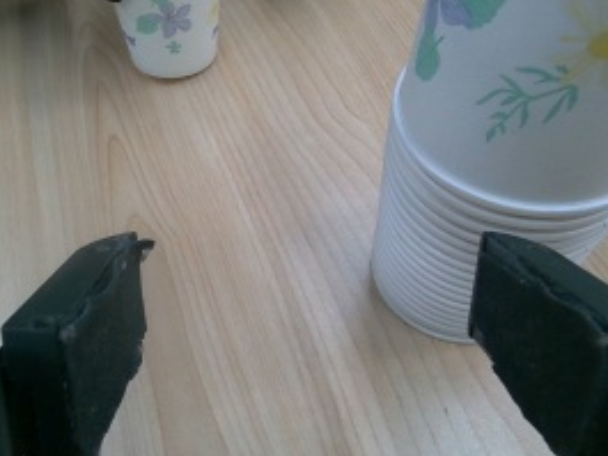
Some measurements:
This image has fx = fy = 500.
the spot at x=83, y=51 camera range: 319mm
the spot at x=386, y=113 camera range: 273mm
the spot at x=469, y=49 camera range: 105mm
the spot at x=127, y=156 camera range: 268mm
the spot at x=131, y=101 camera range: 291mm
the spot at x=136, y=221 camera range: 244mm
